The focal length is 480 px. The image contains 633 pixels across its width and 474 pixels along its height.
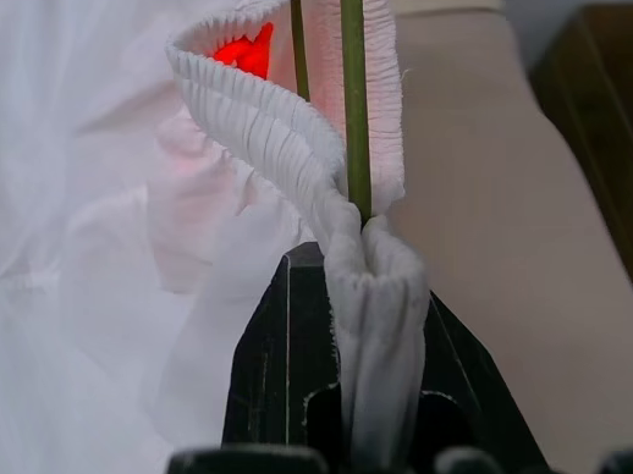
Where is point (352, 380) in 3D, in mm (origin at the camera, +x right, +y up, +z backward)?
(4, -18, -60)

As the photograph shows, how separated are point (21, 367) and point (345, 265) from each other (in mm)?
249

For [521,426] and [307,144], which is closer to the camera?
[521,426]

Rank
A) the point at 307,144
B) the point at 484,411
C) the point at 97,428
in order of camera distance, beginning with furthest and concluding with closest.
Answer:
the point at 97,428 > the point at 307,144 > the point at 484,411

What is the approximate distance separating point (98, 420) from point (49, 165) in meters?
0.156

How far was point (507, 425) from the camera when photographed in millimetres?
58

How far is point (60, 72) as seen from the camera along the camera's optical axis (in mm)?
318

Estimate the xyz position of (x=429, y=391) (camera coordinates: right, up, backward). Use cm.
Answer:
(1.4, -1.9, -5.9)

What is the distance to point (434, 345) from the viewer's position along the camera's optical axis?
0.213ft

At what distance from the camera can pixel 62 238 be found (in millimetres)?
263

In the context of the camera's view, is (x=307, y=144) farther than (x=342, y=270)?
Yes

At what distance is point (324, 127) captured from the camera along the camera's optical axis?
8.6 centimetres

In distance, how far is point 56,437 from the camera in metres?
0.233

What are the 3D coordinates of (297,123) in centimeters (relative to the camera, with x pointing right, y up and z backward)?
(-0.4, 2.1, -9.0)

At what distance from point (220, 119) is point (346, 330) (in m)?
0.058

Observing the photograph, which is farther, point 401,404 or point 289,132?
point 289,132

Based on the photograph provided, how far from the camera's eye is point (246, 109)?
0.096 meters

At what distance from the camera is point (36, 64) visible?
1.060ft

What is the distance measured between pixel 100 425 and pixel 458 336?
0.745 feet

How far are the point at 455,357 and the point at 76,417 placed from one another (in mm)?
235

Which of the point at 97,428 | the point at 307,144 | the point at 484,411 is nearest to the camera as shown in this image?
the point at 484,411

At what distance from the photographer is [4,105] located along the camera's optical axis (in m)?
0.309
